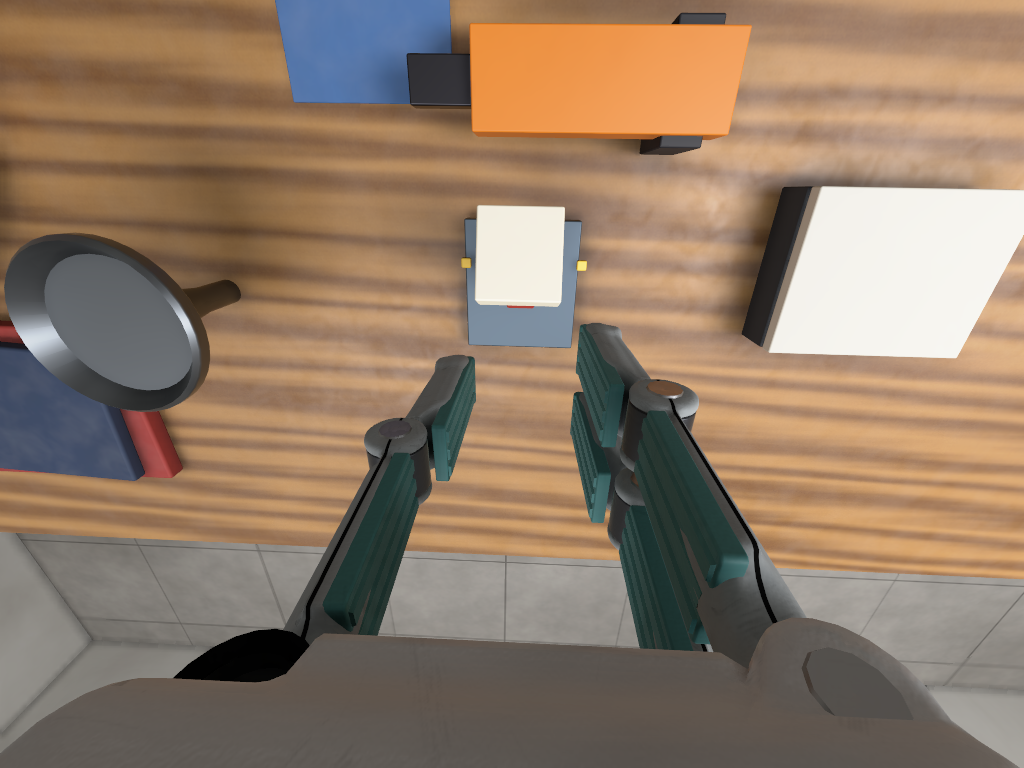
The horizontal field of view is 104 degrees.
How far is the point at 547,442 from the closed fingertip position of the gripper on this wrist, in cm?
51.0

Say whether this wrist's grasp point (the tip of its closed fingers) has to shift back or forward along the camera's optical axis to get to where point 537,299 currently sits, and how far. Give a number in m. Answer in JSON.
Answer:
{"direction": "forward", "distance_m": 0.206}

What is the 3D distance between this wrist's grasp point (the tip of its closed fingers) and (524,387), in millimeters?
459

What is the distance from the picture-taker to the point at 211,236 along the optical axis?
51.3 centimetres

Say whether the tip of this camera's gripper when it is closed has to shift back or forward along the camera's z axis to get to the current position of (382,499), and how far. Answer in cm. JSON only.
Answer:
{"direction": "back", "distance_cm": 5.4}

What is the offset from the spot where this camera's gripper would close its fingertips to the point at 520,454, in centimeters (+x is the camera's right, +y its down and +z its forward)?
(1.0, 10.8, 51.2)

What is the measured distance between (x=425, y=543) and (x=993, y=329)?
2.962 feet

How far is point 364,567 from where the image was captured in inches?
2.53

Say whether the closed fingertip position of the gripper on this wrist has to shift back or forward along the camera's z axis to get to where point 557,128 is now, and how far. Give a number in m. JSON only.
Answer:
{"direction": "forward", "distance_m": 0.242}

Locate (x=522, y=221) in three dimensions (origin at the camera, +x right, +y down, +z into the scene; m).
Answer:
(0.009, -0.136, 0.333)

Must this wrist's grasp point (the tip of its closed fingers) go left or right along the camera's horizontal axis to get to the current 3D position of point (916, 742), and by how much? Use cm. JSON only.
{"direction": "right", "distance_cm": 2.7}

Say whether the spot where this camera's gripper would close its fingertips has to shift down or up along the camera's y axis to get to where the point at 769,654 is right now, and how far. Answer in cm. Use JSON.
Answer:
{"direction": "down", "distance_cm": 2.0}

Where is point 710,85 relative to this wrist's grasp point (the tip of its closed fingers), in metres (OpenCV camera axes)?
(0.172, -0.272, 0.223)

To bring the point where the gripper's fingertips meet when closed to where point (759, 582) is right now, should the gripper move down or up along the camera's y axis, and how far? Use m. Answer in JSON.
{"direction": "down", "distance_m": 0.019}

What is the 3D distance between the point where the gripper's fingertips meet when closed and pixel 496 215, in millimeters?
251

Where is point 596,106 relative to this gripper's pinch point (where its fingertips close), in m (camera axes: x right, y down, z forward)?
(0.073, -0.260, 0.233)

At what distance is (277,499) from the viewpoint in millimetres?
706

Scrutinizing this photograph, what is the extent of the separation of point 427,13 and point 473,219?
19.9cm

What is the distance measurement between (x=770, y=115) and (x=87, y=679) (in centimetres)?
359.2

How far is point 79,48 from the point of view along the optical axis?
43.2 cm
